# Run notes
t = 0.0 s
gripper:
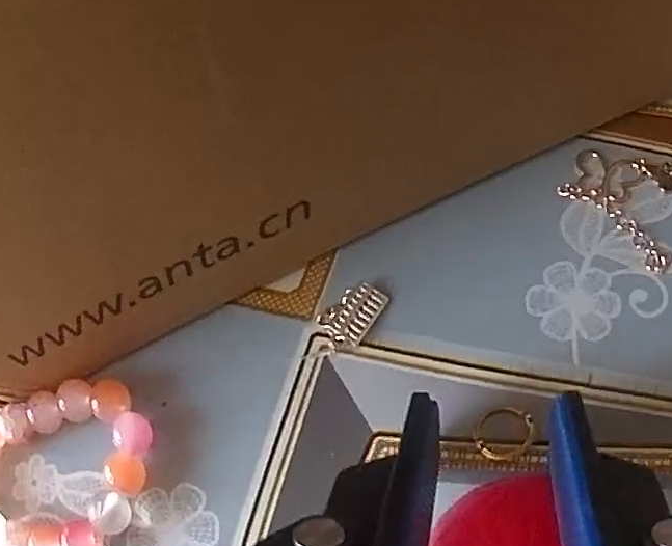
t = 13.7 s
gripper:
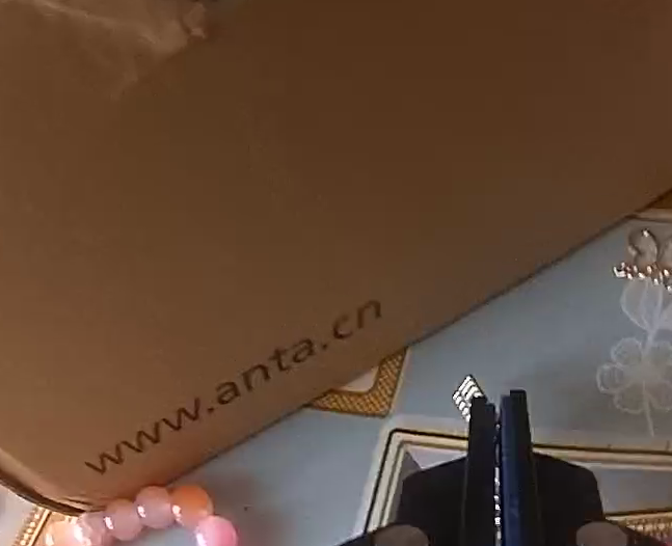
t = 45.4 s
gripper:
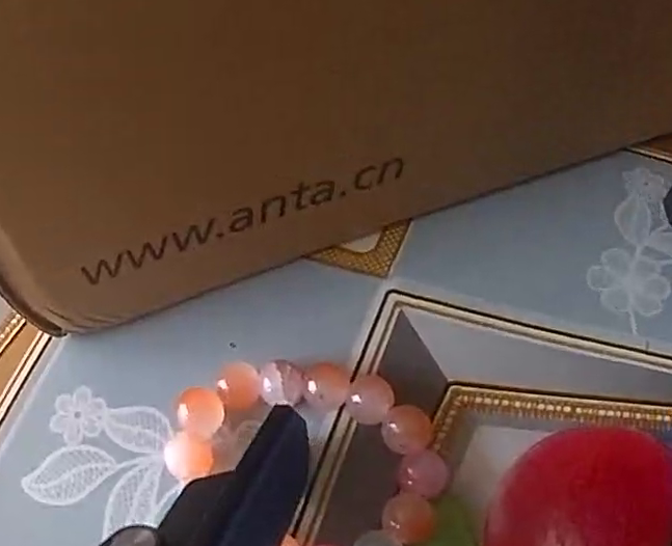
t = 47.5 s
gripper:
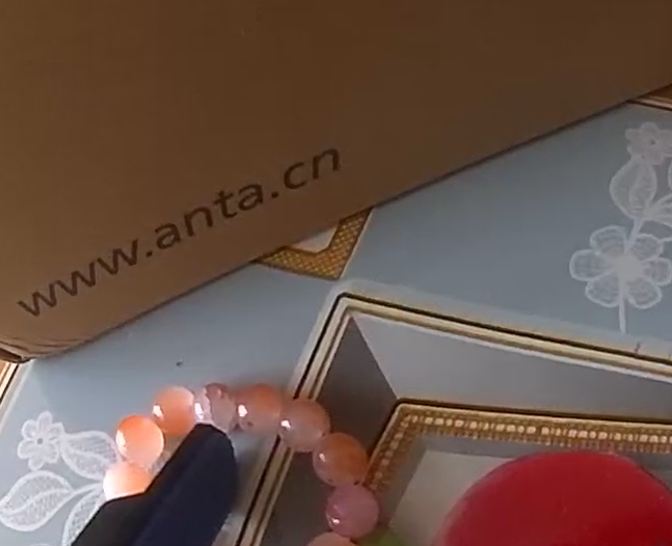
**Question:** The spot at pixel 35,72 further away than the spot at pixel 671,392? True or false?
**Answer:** False

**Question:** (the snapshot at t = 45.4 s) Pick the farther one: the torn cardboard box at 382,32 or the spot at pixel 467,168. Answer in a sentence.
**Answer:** The spot at pixel 467,168 is deeper.

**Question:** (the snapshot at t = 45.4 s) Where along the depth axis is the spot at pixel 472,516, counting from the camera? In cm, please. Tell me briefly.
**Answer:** Roughly 11.7 cm from the viewpoint.

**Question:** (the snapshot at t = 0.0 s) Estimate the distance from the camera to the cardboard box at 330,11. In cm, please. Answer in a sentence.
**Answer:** The cardboard box at 330,11 sits about 10.0 cm away.

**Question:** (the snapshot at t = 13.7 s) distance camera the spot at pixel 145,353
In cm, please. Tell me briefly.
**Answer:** Roughly 12.2 cm from the viewpoint.

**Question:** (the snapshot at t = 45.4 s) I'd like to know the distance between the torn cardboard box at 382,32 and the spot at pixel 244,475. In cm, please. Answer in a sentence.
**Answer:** I'd say 8.1 cm.

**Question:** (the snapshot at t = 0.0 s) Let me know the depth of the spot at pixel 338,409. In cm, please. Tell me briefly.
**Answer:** Roughly 14.1 cm.

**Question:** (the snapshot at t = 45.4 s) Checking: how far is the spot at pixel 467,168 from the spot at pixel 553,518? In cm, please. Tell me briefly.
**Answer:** Best guess: 8.6 cm.

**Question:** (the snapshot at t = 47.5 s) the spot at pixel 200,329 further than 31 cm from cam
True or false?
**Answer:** False

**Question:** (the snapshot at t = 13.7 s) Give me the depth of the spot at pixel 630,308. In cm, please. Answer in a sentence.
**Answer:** I'd say 15.4 cm.

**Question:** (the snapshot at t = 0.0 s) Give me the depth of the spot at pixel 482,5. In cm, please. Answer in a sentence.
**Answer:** The spot at pixel 482,5 sits about 11.2 cm away.

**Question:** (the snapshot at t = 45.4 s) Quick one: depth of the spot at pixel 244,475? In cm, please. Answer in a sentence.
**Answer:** It's roughly 9.6 cm from the lens.

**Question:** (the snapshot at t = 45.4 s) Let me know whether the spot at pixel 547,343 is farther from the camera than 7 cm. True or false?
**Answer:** True

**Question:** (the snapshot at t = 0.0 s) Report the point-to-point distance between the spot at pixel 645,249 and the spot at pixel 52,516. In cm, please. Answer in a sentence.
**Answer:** It comes to 16.4 cm.

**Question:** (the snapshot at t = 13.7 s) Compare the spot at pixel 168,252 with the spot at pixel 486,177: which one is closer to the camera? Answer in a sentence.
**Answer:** The spot at pixel 168,252 is the nearer one.

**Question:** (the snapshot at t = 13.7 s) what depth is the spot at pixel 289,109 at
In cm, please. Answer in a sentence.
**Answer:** It's 10.0 cm away.

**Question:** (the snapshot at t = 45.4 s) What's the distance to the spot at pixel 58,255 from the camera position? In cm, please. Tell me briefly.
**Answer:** Maybe 12.2 cm.

